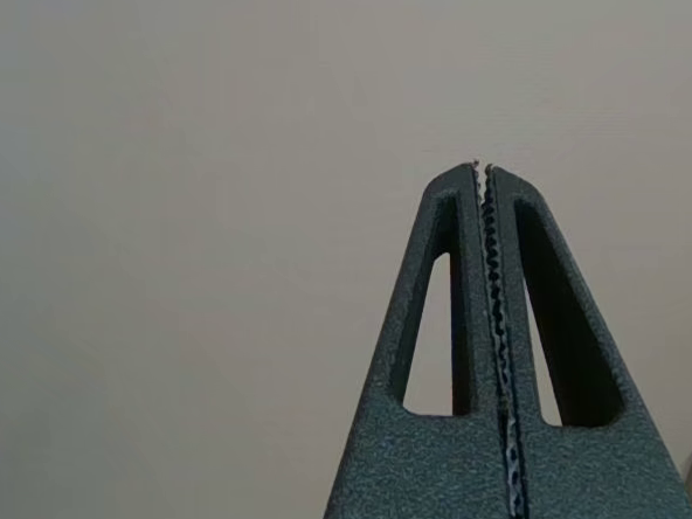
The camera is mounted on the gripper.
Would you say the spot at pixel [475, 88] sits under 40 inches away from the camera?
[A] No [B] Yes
B
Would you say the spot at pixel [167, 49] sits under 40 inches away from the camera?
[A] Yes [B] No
A
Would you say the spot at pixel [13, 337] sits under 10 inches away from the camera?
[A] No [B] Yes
A
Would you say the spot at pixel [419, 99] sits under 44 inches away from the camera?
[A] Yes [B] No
A
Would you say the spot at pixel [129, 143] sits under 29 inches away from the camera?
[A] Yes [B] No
A
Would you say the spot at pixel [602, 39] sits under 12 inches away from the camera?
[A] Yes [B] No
B
